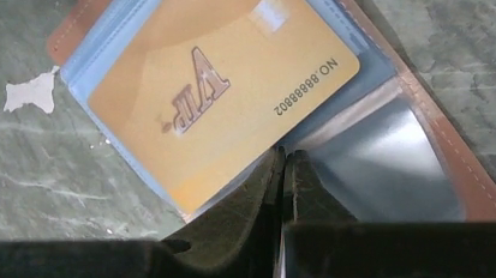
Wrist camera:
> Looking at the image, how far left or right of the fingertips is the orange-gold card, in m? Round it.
left by 0.02
